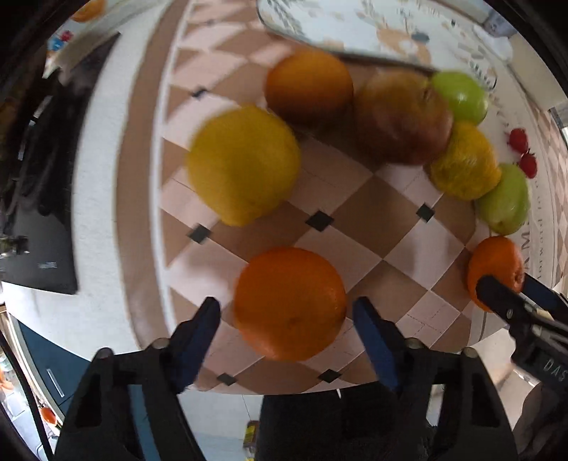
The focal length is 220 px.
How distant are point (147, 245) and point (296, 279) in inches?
4.71

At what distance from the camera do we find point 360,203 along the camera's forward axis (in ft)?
0.442

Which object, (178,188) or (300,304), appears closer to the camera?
(300,304)

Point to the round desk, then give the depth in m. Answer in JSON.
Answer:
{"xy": [117, 212], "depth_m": 0.144}

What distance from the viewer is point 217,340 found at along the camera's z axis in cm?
14.3

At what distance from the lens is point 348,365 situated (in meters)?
0.139

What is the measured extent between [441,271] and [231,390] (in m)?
0.192

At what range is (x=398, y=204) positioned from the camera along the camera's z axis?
133 mm

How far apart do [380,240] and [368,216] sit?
0.018m

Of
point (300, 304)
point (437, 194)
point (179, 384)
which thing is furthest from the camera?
point (437, 194)

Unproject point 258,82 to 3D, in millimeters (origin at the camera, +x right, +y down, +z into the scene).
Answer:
(-21, -122, 134)

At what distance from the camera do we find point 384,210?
0.134 m

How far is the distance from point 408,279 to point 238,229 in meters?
0.122

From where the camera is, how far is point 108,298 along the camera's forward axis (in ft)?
0.488

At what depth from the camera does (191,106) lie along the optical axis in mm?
137

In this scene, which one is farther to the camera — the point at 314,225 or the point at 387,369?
the point at 314,225

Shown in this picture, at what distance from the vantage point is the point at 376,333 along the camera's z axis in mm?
83

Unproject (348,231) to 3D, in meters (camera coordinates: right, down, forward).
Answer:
(0.040, -0.006, 0.136)
